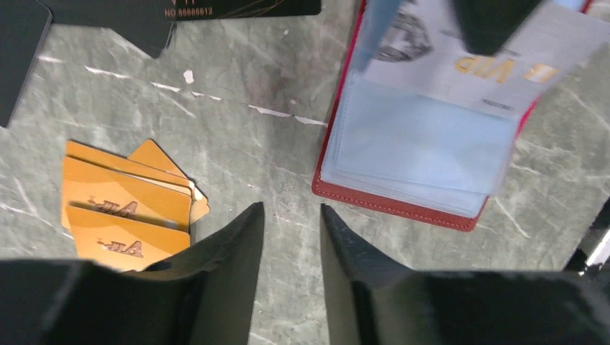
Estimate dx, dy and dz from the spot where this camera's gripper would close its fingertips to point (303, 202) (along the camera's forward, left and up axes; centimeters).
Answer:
(4.9, -0.6, 0.0)

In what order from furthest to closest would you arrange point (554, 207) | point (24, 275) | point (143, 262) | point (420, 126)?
1. point (143, 262)
2. point (554, 207)
3. point (420, 126)
4. point (24, 275)

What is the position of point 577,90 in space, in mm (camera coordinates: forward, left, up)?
(163, -145, 44)

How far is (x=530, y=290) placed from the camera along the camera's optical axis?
0.033 metres

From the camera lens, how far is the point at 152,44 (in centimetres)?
16.9

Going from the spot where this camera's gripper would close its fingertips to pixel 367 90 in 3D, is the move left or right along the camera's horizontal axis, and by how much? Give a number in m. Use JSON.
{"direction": "right", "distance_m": 0.038}

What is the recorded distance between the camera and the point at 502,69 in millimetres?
135

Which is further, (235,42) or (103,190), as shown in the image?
(103,190)

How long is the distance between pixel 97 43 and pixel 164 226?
0.381 ft

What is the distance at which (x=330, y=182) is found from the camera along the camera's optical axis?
0.183 metres

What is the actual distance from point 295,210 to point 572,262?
0.183m

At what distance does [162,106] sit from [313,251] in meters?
0.132

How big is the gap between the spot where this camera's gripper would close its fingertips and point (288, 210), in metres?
0.053

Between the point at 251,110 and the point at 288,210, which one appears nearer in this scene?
the point at 251,110

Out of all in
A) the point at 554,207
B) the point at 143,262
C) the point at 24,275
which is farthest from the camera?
the point at 143,262

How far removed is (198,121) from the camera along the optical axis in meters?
0.185

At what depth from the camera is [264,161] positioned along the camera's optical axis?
0.191 metres

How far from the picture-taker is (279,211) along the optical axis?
0.662ft

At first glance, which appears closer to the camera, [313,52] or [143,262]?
[313,52]

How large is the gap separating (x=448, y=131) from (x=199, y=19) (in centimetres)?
14.4

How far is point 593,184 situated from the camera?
18.0 cm

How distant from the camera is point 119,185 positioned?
20.0cm

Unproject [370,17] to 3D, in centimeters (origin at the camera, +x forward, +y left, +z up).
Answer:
(15.4, -3.3, 7.8)

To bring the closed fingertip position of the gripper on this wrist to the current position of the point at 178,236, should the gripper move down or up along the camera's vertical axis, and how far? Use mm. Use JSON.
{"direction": "down", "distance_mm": 24}

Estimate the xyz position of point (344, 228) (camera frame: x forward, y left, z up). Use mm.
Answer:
(111, -15, -19)

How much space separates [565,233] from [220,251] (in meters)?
0.215
